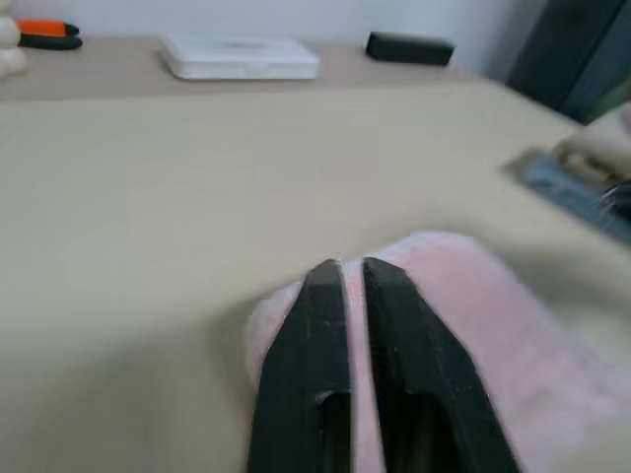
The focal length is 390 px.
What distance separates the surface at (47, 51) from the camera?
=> The depth is 44.5 cm.
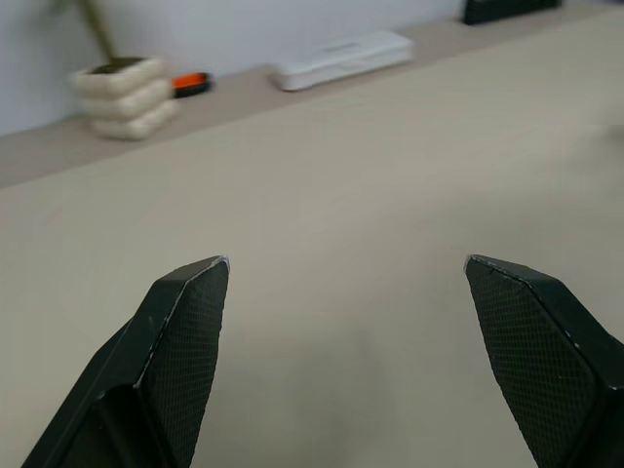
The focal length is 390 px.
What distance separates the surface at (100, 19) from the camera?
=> The depth is 43.1 cm.
